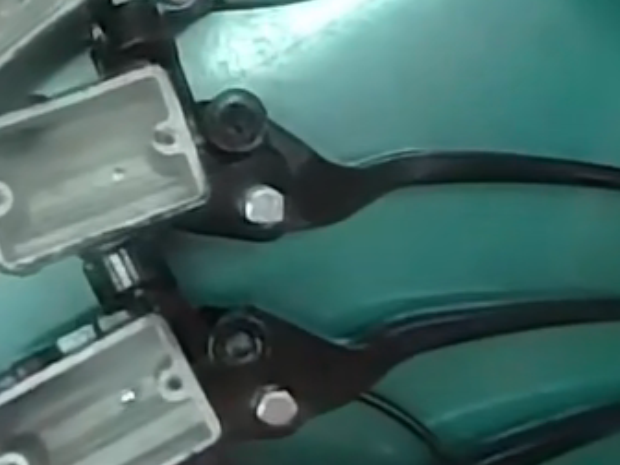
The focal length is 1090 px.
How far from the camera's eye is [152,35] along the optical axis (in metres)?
0.270

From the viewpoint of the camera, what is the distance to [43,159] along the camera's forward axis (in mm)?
274

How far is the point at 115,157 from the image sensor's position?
282 millimetres

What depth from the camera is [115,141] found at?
0.281 m

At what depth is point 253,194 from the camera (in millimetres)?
285

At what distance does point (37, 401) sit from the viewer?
0.935ft

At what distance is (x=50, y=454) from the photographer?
0.928 feet

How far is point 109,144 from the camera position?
281mm

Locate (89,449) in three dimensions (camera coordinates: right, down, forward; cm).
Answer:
(-5.7, 5.6, 28.6)

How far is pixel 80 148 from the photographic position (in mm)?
278

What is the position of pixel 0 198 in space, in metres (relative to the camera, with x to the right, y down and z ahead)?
(-0.072, -0.008, 0.251)

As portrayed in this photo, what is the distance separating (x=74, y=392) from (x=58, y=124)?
7.1 cm

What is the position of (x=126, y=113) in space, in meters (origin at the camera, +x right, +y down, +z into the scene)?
(-0.048, -0.031, 0.280)
